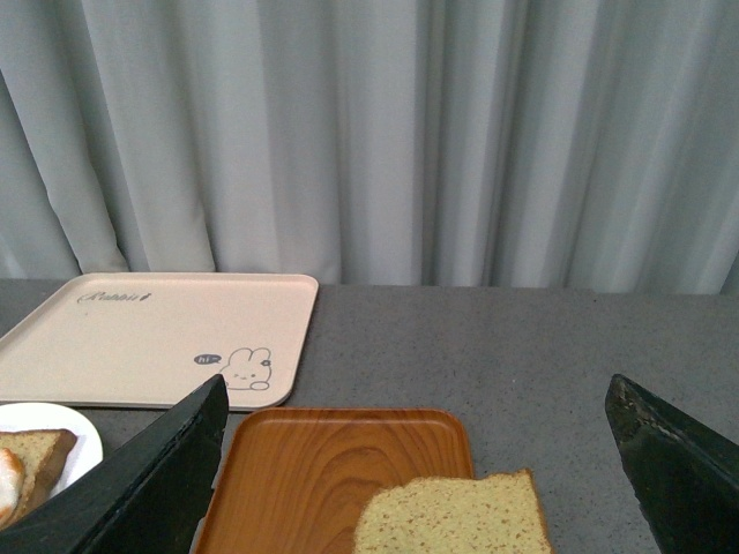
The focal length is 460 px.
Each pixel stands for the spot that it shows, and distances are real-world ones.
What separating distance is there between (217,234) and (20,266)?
0.306m

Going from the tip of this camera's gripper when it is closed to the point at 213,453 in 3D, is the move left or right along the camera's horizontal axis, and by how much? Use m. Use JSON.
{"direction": "left", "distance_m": 0.039}

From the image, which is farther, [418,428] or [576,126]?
[576,126]

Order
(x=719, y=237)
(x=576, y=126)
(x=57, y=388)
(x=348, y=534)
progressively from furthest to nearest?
1. (x=719, y=237)
2. (x=576, y=126)
3. (x=57, y=388)
4. (x=348, y=534)

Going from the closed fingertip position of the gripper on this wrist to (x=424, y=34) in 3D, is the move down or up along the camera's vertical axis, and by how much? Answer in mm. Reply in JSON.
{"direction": "up", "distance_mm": 302}

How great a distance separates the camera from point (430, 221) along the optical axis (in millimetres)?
654

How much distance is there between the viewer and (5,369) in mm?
521

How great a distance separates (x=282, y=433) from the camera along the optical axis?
0.441 metres

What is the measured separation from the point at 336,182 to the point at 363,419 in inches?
12.36

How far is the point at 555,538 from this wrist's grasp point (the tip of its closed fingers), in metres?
0.338

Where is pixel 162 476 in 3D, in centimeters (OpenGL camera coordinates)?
(-3.3, -3.1, -7.3)

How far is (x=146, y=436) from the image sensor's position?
7.7cm

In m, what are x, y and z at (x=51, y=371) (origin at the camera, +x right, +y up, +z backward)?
(-0.361, -0.101, -0.517)

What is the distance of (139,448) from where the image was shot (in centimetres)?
7.5

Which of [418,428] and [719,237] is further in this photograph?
[719,237]

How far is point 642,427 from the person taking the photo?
87 mm

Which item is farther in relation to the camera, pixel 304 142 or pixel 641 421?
pixel 304 142

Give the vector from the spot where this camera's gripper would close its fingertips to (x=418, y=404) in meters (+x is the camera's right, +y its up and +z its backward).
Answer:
(0.043, -0.104, -0.376)

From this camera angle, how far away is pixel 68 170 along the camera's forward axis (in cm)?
57.9

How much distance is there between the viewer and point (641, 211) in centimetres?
60.6

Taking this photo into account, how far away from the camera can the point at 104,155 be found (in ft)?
1.961

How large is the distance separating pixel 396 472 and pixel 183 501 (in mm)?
352

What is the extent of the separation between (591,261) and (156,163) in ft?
2.022

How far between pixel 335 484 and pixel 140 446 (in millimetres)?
350

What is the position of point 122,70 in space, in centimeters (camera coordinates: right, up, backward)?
(-28.0, 24.0, -51.6)

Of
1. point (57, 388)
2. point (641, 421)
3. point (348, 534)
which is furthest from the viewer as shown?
point (57, 388)

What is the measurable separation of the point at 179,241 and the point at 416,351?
359mm
